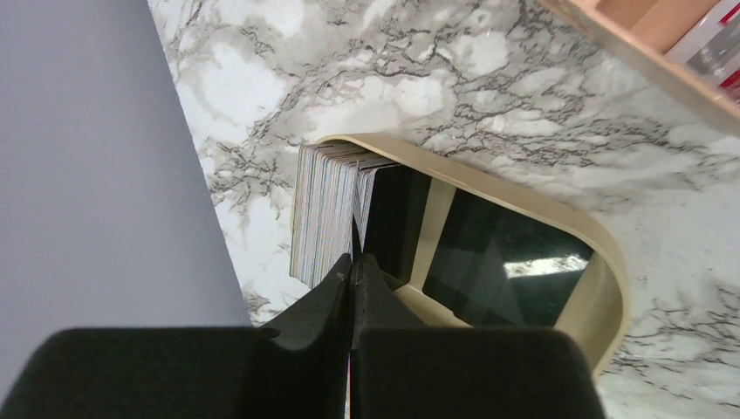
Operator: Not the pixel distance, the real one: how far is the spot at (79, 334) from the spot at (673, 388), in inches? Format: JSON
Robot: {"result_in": 9.7}
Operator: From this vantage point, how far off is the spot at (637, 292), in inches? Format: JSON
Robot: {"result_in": 7.3}
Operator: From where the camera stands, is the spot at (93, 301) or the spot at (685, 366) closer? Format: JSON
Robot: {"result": "spot at (685, 366)"}
